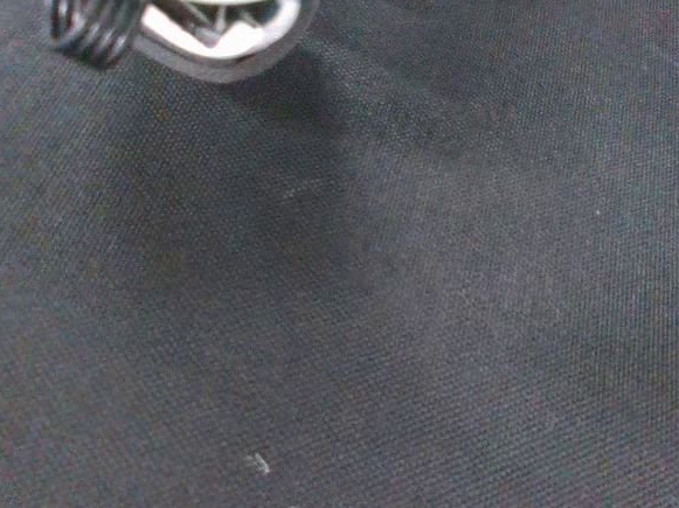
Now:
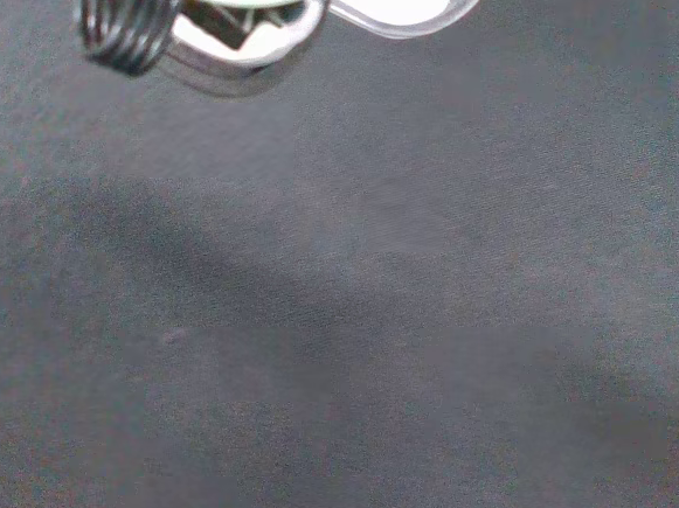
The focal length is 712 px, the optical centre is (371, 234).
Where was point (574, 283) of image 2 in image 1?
out of view
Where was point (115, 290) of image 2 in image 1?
[220, 141]
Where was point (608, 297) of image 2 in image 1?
out of view
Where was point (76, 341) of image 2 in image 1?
[176, 202]
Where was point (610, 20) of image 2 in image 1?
out of view
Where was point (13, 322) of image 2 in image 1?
[96, 176]
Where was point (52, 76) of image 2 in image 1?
out of view
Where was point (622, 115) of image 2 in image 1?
out of view
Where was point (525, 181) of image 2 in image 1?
out of view
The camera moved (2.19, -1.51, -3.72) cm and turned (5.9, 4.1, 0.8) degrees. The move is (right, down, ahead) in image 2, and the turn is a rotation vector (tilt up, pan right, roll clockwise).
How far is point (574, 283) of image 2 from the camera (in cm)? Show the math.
Match in image 1: out of view, so can't triangulate
Estimated depth ~ 18.9 cm
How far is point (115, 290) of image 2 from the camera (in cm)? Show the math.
Match in image 1: (220, 141)
Lens distortion: small
Without the rotation = (220, 141) rotated by (-5.9, -4.1, -0.8) degrees = (166, 216)
Parallax in y = 216 - 290 = -74 px
Pixels from centre = 216 - 234 = -18 px
Depth = (focal length * move down - pixels from centre * move ahead) / parallax = (712 * (-1.51) - (-18) * (-3.72)) / (-74) = (-1075.12 - 66.96) / (-74) = -1142.08 / (-74) = 15.4 cm
